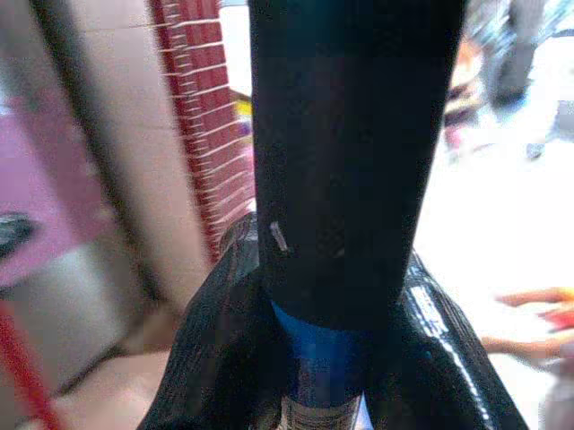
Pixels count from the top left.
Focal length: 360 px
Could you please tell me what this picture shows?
A dark, upright cylindrical object with a blue section below it stands in front of the camera, with shiny black shapes on either side and a blurry, brightly lit background.

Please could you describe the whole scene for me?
A dark cylindrical object with a blue part at its lower end fills the middle of the view, flanked by glossy black shapes at the bottom. Behind it on the left are a red strip with pale lines across it, a beige surface and a purple-pink area. The right side is very bright and blurry, with what looks like part of a hand near the edge.

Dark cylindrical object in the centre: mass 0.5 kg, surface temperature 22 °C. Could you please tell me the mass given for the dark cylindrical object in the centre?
The mass given for the dark cylindrical object is 0.5 kg.

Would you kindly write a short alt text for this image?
Close-up of a black and blue cylindrical object between glossy black shapes, against a blurred, bright background.

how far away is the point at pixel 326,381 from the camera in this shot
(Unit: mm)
66

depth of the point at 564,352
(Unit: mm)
931

